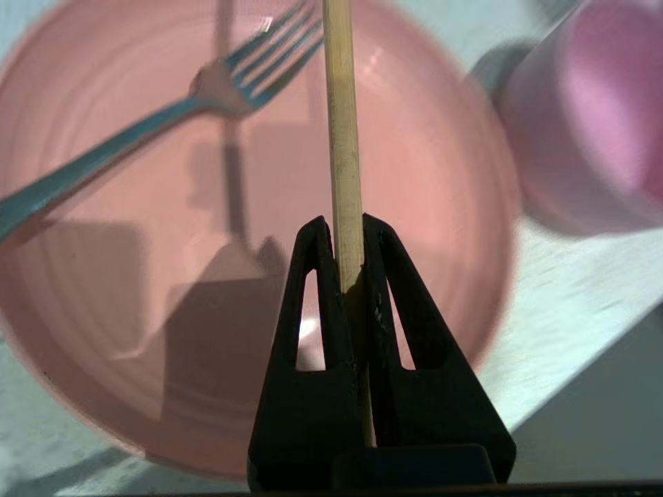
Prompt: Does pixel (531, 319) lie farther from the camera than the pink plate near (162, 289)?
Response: yes

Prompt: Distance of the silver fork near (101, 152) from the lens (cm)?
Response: 16.5

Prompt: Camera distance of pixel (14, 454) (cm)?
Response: 14.9

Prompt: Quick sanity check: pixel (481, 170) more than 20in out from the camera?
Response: no

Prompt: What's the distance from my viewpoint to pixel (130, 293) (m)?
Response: 0.170

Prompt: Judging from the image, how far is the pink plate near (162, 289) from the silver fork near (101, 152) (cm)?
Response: 5.7

